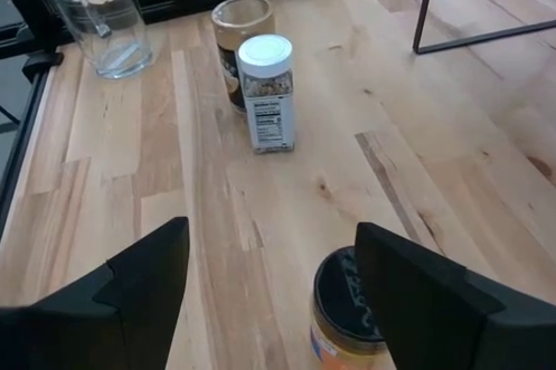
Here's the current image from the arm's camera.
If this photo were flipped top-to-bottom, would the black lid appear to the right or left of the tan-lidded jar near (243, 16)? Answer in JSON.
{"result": "right"}
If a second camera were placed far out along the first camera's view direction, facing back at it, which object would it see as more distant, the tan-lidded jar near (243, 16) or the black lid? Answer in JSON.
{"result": "the black lid"}
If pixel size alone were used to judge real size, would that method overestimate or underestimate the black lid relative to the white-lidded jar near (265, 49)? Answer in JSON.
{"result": "overestimate"}
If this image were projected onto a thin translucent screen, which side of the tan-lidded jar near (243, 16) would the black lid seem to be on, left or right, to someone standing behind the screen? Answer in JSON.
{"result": "left"}
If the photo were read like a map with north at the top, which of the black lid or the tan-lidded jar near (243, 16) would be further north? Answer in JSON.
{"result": "the tan-lidded jar"}
